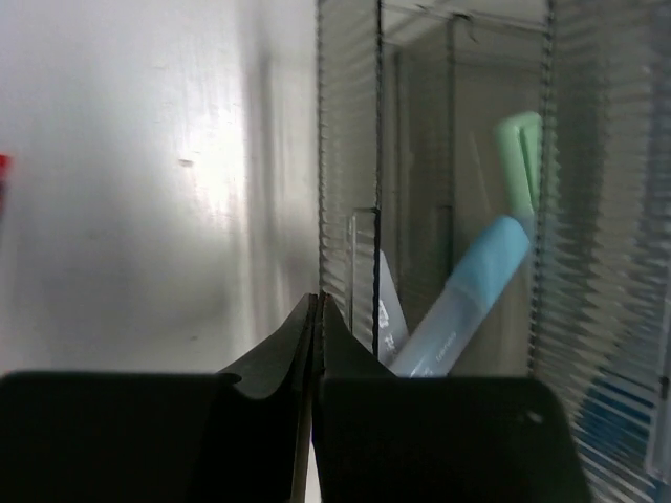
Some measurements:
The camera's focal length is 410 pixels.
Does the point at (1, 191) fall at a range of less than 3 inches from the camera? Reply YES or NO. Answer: NO
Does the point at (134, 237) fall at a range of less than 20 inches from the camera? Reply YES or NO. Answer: YES
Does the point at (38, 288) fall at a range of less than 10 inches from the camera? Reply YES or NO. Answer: YES
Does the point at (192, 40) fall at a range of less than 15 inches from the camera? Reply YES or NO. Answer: YES
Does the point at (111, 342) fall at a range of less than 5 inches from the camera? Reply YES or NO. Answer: NO
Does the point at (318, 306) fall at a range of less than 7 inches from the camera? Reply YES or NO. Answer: YES
